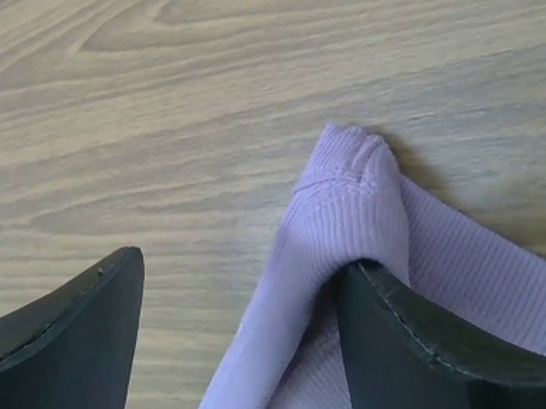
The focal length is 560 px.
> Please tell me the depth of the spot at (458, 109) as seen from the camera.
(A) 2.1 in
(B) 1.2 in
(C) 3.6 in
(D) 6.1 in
(D)
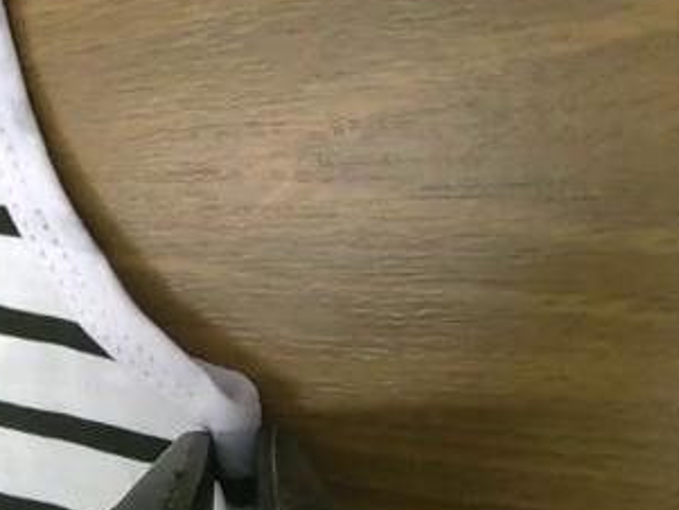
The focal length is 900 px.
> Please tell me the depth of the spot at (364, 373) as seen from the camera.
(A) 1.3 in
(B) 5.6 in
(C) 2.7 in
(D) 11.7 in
(B)
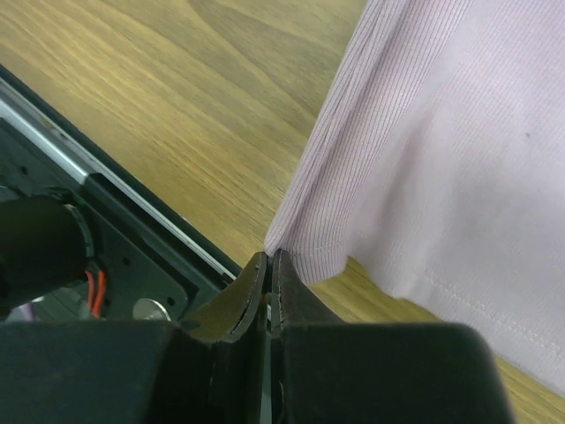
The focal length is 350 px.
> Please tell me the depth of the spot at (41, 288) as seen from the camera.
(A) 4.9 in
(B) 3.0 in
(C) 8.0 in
(C)
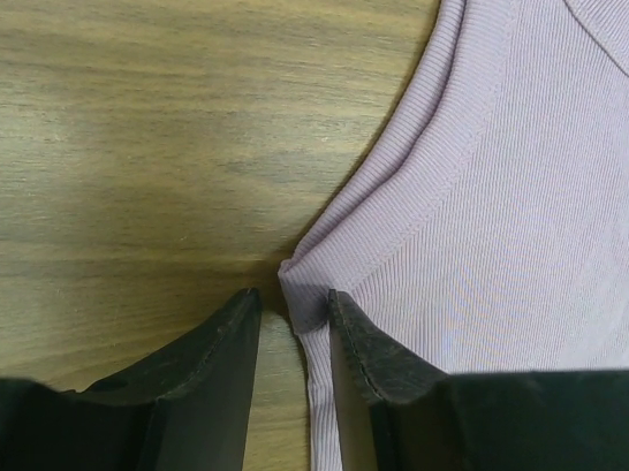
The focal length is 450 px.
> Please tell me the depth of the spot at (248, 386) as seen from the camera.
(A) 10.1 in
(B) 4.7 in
(B)
